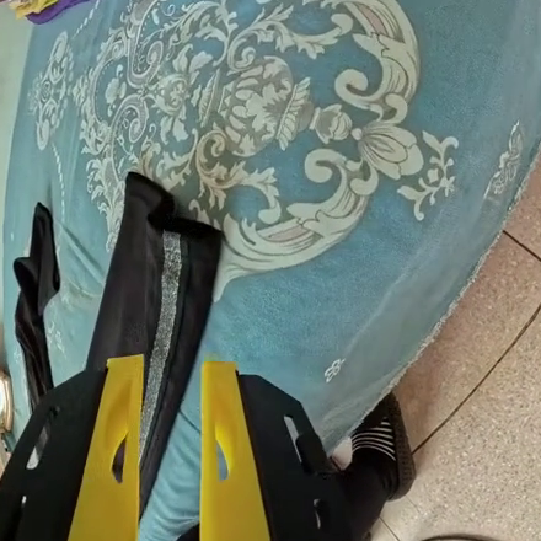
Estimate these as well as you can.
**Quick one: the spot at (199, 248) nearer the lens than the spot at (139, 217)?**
yes

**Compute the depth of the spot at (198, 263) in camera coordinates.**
roughly 27.2 cm

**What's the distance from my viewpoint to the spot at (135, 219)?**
roughly 32.8 cm

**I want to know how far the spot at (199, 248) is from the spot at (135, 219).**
roughly 10.1 cm

